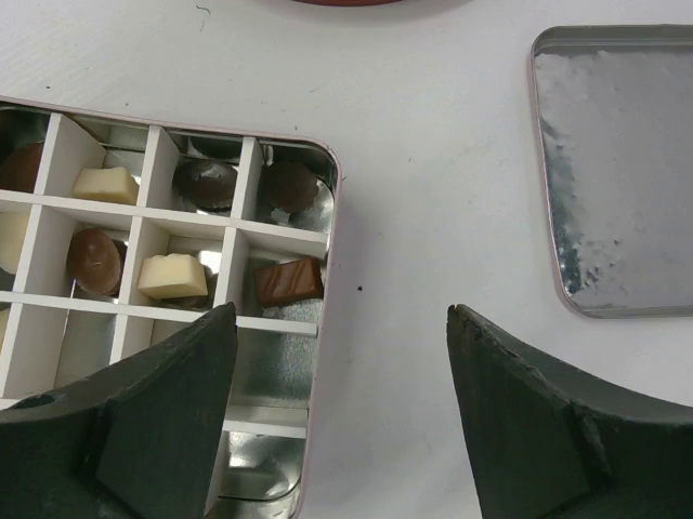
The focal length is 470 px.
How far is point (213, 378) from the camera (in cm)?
12.2
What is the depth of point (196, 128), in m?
0.223
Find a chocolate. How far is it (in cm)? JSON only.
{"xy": [288, 281], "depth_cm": 23.8}
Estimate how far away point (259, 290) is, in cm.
23.9
